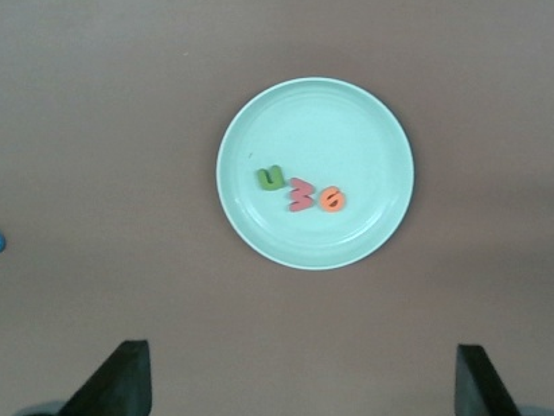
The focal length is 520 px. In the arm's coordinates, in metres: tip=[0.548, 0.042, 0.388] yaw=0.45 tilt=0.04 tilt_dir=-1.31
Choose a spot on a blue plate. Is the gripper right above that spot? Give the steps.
Blue plate: at (319, 129)
Where the gripper would land: (331, 164)
Offset right in the picture ≈ -0.012 m
Offset up in the picture ≈ 0.037 m
Picture right, in the arm's axes = (cos(yaw), sin(yaw)) = (cos(0.45), sin(0.45)) = (0.900, 0.435)
Picture up, in the arm's axes = (-sin(yaw), cos(yaw)) = (-0.435, 0.900)
Move = offset right * picture right + offset up * picture up = -0.012 * (0.900, 0.435) + 0.037 * (-0.435, 0.900) = (-0.027, 0.028) m
New position = tip + move = (0.548, 0.042) + (-0.027, 0.028) = (0.521, 0.070) m
Length of the move = sqrt((-0.027)^2 + 0.028^2) = 0.039 m
Lined up (within 0.02 m)? 0.039 >= 0.02, so no
